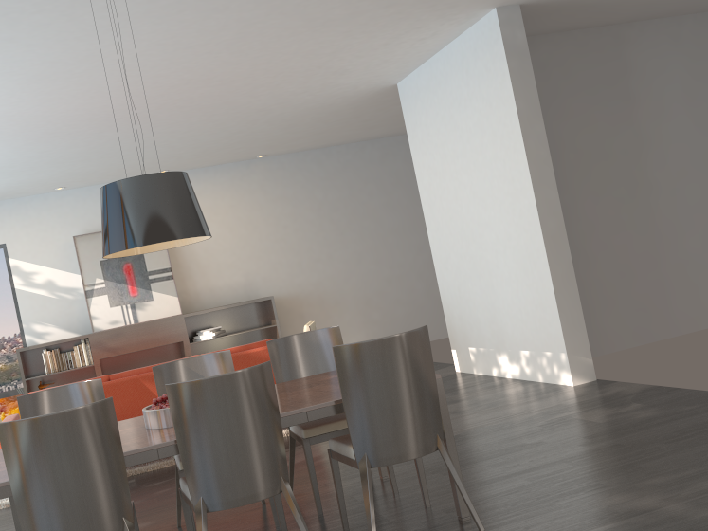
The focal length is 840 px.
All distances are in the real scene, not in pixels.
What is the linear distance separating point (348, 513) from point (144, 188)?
2.04 meters

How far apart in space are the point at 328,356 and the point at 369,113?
18.9ft

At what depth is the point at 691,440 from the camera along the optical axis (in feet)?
15.4

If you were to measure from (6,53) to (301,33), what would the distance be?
7.19ft

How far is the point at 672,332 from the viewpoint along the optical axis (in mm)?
8508

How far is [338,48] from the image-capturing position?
7159 mm

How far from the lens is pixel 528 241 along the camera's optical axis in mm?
7174

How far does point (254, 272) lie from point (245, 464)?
852 centimetres

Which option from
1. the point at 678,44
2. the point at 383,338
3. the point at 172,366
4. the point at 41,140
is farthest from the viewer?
the point at 678,44

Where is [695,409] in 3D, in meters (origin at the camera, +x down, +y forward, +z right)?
(0.90, 5.40, 2.14)

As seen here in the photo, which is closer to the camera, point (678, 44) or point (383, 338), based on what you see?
point (383, 338)

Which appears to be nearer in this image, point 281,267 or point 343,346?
point 343,346

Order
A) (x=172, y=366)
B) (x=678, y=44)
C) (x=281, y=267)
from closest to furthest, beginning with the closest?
(x=172, y=366), (x=678, y=44), (x=281, y=267)

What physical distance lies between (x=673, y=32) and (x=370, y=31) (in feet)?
12.0

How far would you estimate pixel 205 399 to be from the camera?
3.50 m

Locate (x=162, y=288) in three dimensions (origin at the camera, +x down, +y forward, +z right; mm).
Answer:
(316, 11293, -2604)

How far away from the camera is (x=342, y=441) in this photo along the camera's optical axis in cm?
408

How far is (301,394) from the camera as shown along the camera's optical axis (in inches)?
169

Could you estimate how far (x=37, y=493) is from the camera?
10.9 ft

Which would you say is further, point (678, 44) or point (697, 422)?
point (678, 44)

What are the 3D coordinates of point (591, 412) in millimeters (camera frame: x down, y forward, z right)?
(1010, 5843, 1623)

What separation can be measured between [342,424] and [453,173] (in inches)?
161

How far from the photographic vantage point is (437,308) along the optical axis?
12.8 metres
